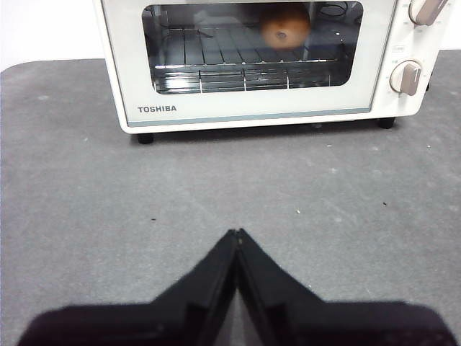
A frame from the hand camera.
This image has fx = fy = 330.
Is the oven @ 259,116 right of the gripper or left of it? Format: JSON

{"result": "right"}

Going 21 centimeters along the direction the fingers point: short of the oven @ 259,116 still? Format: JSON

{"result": true}

